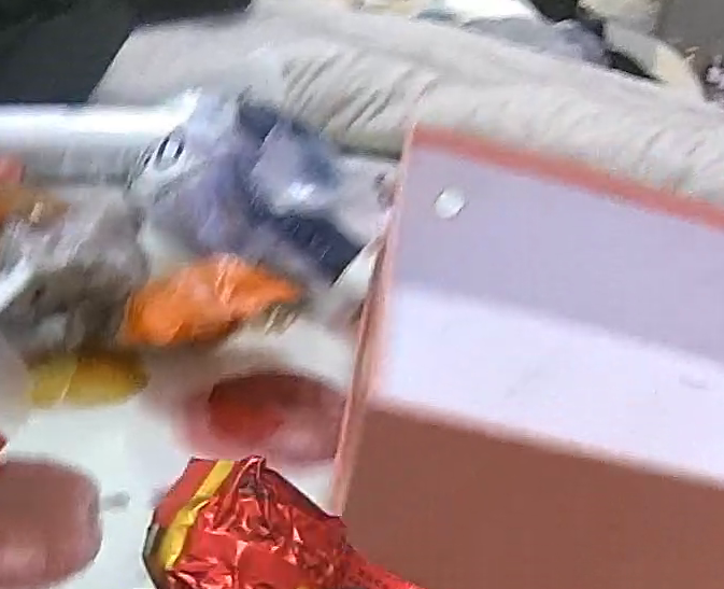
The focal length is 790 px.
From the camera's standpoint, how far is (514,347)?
1.728 feet

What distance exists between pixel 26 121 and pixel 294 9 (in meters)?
0.417

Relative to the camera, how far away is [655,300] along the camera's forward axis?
22.07 inches

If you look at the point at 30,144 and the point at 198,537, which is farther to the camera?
the point at 30,144

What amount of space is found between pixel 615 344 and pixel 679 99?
30.36 inches

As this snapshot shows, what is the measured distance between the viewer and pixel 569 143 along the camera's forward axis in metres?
0.813

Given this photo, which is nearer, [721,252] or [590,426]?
[590,426]

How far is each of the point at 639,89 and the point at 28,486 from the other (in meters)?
1.079

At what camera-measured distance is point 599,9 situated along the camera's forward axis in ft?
6.359

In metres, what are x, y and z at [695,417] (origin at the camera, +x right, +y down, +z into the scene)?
(0.225, 0.074, 0.497)

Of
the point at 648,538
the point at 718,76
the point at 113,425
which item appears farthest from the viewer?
the point at 718,76

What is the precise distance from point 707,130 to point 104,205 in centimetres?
84.5

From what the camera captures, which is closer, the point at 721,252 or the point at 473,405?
the point at 473,405

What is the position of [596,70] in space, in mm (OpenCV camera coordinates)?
(377, -361, 1199)

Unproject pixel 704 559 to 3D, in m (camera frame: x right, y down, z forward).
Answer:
(0.119, 0.084, 0.241)

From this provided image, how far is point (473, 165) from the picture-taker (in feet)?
1.759

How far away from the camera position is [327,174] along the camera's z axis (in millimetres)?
537

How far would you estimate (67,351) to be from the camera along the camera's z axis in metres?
0.428

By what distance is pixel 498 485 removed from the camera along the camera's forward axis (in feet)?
0.779

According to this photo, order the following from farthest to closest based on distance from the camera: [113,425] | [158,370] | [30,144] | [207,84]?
[207,84], [30,144], [158,370], [113,425]

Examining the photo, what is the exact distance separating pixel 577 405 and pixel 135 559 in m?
0.289

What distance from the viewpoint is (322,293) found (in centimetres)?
54.4

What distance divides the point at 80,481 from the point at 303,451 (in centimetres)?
11.4
